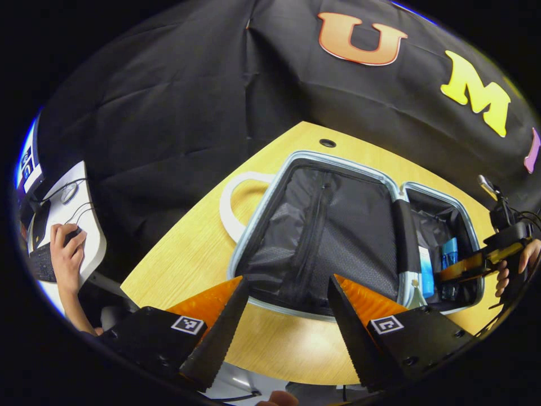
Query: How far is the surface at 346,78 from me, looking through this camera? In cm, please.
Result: 41.4
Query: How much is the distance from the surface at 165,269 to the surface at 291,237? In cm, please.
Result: 19.4
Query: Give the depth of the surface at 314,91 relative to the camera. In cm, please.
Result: 50.1
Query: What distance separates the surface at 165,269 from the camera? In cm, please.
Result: 21.7
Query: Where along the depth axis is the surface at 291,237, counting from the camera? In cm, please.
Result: 22.5
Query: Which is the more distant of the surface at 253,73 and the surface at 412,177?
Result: surface at 253,73
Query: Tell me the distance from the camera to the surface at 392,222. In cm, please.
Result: 24.0
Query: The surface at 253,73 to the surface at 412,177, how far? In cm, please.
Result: 70.8
